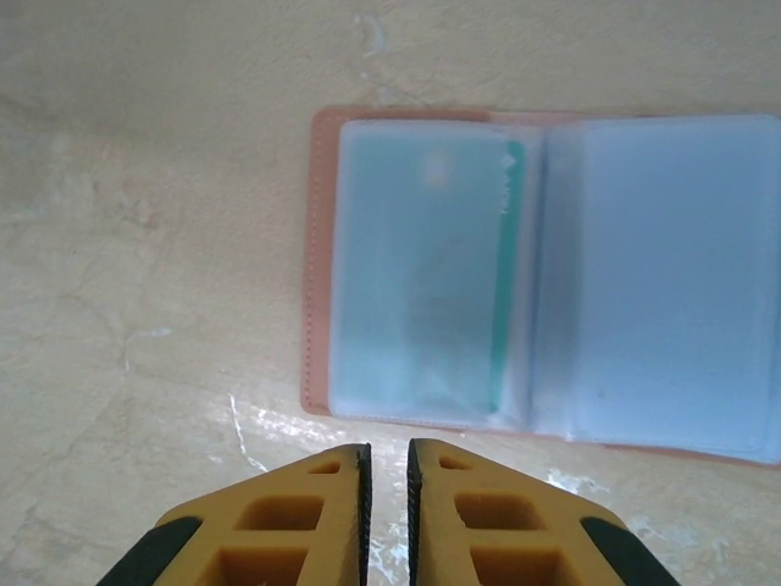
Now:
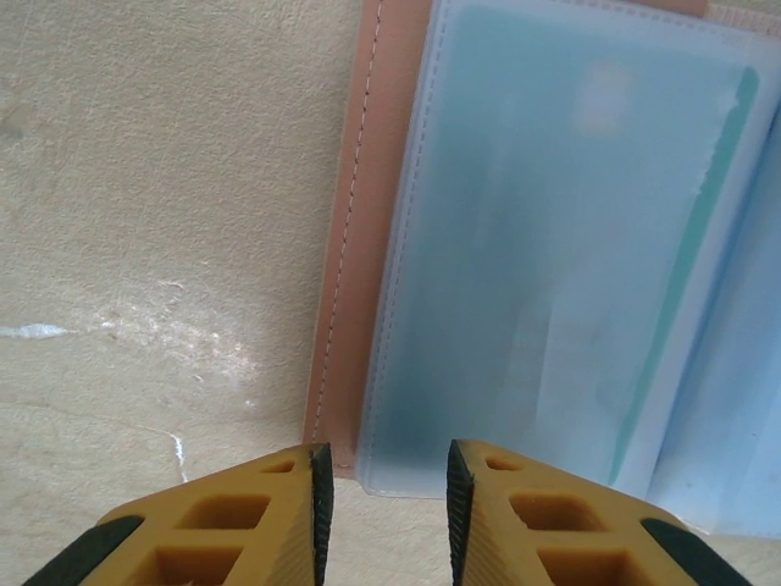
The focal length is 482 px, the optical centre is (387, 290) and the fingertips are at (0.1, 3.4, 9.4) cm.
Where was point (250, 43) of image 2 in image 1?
[262, 167]
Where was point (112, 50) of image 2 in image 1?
[198, 180]
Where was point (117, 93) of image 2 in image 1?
[200, 200]
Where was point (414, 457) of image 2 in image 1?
[363, 394]
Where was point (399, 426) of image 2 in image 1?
[352, 376]
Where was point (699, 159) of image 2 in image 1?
[499, 194]
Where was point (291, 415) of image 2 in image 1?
[293, 378]
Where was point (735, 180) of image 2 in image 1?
[529, 204]
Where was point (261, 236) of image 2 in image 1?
[272, 267]
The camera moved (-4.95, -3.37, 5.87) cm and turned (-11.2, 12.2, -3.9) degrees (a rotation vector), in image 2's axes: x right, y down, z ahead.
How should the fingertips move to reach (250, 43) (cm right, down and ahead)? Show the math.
Match in image 1: (262, 167)
Lens distortion: small
With the camera's turn undone = (262, 167) rotated by (11.2, -12.2, 3.9) degrees = (143, 30)
Parallax in x = 143 - 250 = -107 px
Pixels from centre = 143 - 387 = -244 px
Depth = (focal length · move right - pixels from centre · move ahead) / parallax = (482 · (-4.95) - (-244) · 5.87) / (-107) = (-2385.9 - (-1432.28)) / (-107) = -953.62 / (-107) = 8.9 cm
Right of the camera = (x - centre x) · depth / focal length = (250 - 387) · 8.9 / 482 = -2.5 cm
Down from the camera = (y - centre y) · depth / focal length = (43 - 290) · 8.9 / 482 = -4.6 cm
Offset = (right, down, depth) - fingertips = (-2.5, -4.6, 8.9) - (0.1, 3.4, 9.4) = (-2.6, -8.0, -0.5) cm
Would the fingertips close on that exact spot? no
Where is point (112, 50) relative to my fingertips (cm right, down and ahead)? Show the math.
Match in image 1: (198, 180)
Lens distortion: small
With the camera's turn undone = (198, 180) rotated by (11.2, -12.2, 3.9) degrees = (59, 34)
Parallax in x = 59 - 112 = -53 px
Pixels from centre = 59 - 387 = -328 px
Depth = (focal length · move right - pixels from centre · move ahead) / parallax = (482 · (-4.95) - (-328) · 5.87) / (-53) = (-2385.9 - (-1925.36)) / (-53) = -460.54 / (-53) = 8.7 cm
Right of the camera = (x - centre x) · depth / focal length = (112 - 387) · 8.7 / 482 = -5.0 cm
Down from the camera = (y - centre y) · depth / focal length = (50 - 290) · 8.7 / 482 = -4.3 cm
Offset = (right, down, depth) - fingertips = (-5.0, -4.3, 8.7) - (0.1, 3.4, 9.4) = (-5.1, -7.7, -0.7) cm
Would the fingertips close on that exact spot? no
